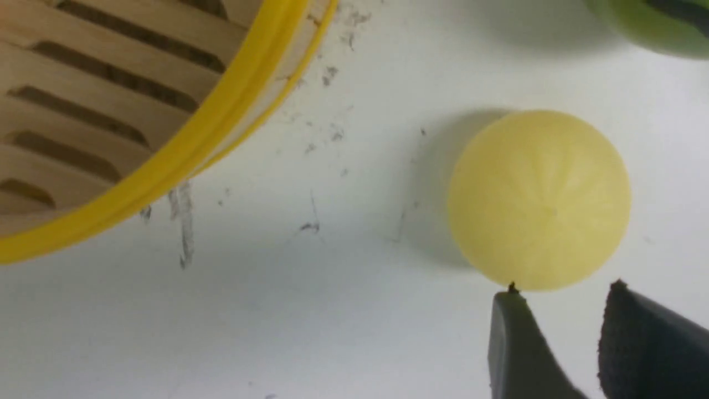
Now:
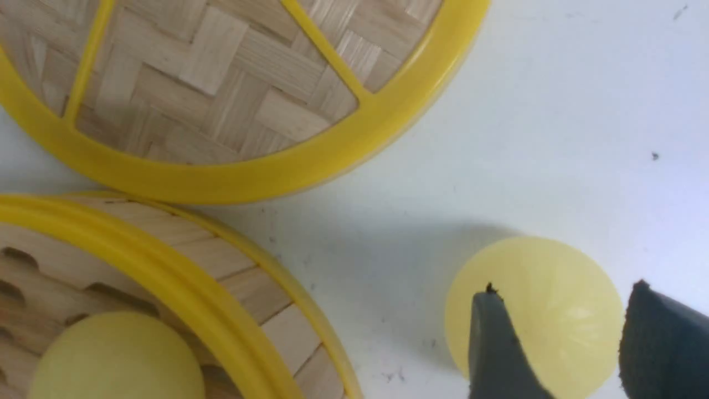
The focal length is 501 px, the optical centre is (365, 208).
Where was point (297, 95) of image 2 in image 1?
out of view
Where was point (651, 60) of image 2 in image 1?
out of view
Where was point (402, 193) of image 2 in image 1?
out of view
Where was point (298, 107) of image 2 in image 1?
out of view
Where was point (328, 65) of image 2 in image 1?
out of view
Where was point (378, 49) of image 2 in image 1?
out of view
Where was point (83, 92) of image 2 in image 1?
out of view
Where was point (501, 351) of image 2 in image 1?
on the gripper
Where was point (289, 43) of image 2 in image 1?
out of view
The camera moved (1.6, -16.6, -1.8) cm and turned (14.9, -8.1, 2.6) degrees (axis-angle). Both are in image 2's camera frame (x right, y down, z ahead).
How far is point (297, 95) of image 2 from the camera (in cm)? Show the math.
Match in image 1: out of view, so can't triangulate
Depth by eye ≈ 17.2 cm
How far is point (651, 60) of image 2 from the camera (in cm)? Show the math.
Match in image 1: out of view, so can't triangulate
Depth by eye ≈ 17.4 cm
